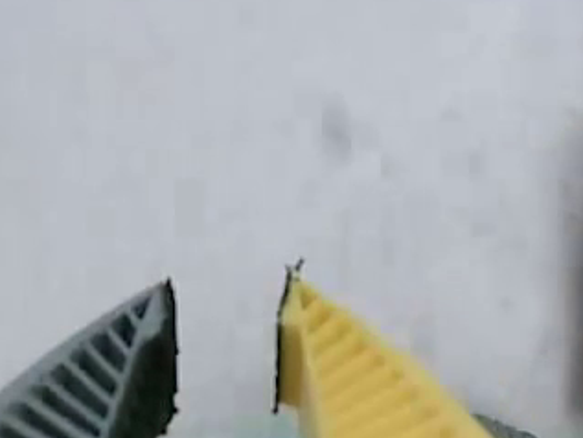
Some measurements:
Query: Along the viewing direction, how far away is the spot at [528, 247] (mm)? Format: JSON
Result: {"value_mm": 260}
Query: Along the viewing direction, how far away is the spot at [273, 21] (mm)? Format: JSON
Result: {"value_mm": 252}
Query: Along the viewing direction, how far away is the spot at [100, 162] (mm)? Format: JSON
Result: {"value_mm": 252}
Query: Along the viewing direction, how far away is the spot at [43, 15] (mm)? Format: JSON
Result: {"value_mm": 248}
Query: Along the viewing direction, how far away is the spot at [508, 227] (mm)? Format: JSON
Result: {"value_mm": 260}
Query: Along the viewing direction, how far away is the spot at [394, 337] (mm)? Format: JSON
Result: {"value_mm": 260}
